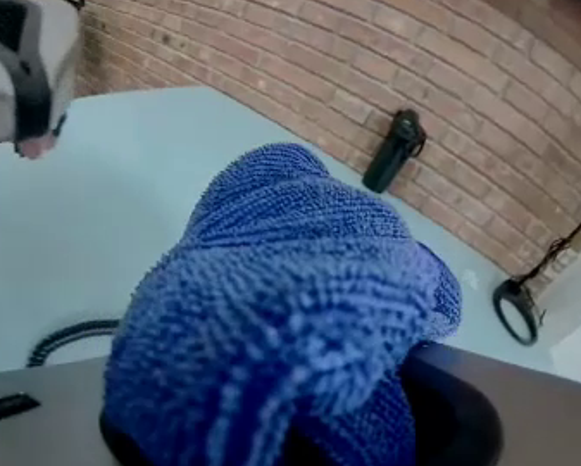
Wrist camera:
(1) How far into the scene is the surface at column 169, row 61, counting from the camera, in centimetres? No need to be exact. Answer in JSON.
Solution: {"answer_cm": 79}
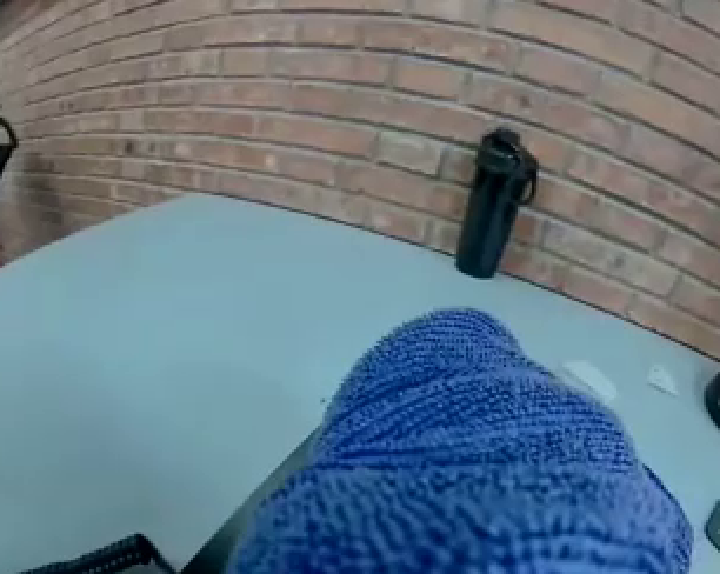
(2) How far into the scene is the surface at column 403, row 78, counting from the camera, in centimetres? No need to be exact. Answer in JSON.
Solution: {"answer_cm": 56}
